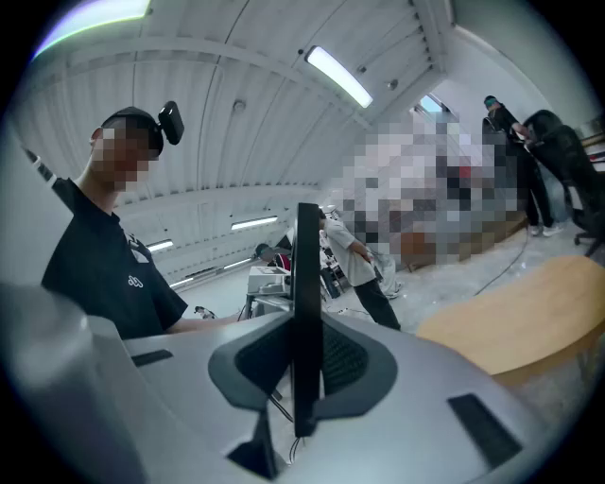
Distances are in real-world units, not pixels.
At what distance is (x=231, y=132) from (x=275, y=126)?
23.27 inches

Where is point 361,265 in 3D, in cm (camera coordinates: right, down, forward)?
(47.6, 18.2, 114.9)

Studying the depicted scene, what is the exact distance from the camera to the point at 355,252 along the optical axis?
115.1cm

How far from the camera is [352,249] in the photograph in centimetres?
114.0

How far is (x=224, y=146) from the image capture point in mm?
1529

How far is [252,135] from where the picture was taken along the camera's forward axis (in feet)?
5.23

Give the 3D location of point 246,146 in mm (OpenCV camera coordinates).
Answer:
(-826, -1374, 1702)

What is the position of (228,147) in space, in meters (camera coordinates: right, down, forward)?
(-1.038, -1.296, 1.588)

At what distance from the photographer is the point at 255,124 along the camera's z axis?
1.45 metres

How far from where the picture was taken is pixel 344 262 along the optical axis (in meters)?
1.21

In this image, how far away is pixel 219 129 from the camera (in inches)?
50.28

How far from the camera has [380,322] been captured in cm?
115.1

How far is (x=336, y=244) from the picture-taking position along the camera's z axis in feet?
3.96
